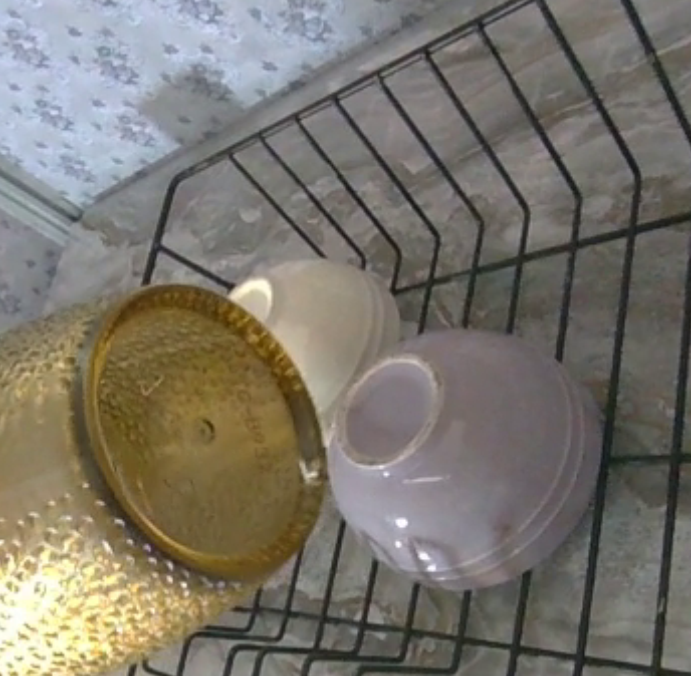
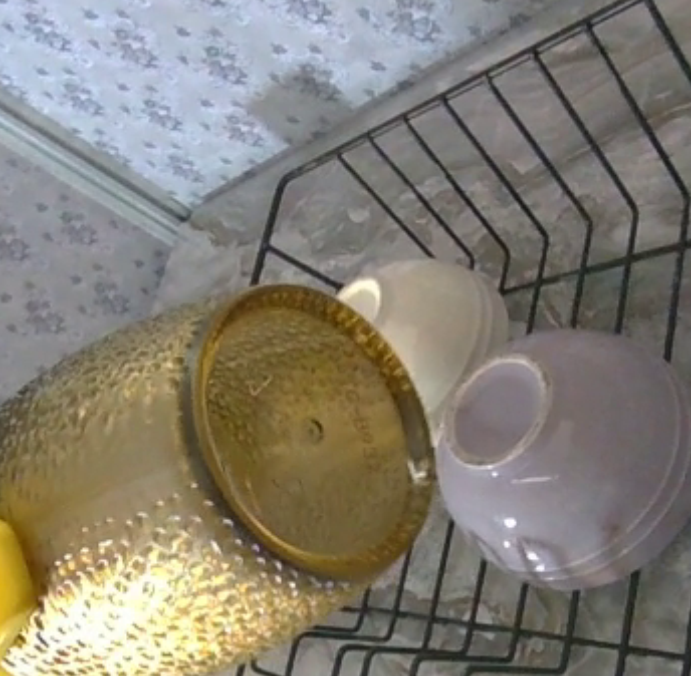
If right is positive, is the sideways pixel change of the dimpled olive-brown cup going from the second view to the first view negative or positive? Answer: Negative
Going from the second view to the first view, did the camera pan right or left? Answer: Right
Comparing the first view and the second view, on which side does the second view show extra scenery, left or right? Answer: Left
